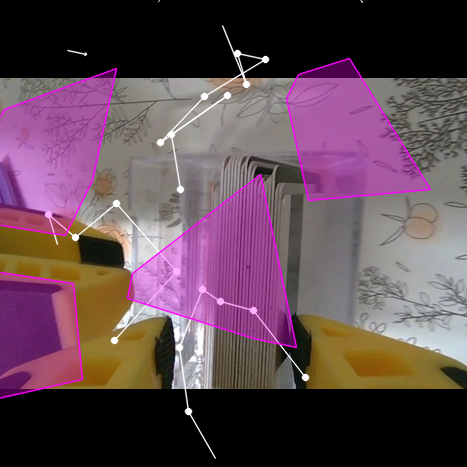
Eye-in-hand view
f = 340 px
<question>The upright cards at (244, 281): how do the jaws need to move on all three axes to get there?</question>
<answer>0.3 centimetres right, then 1.4 centimetres up, then 0.4 centimetres forward</answer>
